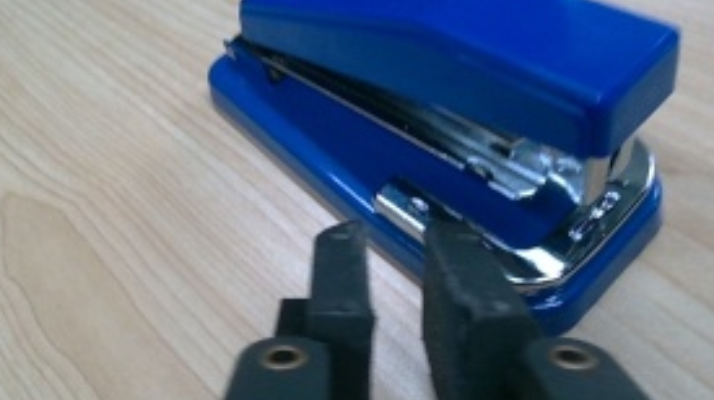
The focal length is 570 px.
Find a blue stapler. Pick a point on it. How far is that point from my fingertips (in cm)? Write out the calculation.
Where the fingertips would meet: at (394, 274), depth ≈ 11.2 cm
Blue stapler: at (447, 89), depth ≈ 9.5 cm
Forward = object depth - fingertip depth = 9.5 - 11.2 = -1.7 cm
Right of the fingertips ≈ 0.8 cm
Down from the fingertips ≈ -3.2 cm
Distance = sqrt(forward^2 + right^2 + down^2) = sqrt((-1.7)^2 + 0.8^2 + (-3.2)^2) = 3.7 cm
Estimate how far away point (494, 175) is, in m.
0.113
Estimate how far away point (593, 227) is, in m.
0.120
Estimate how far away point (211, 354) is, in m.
0.135
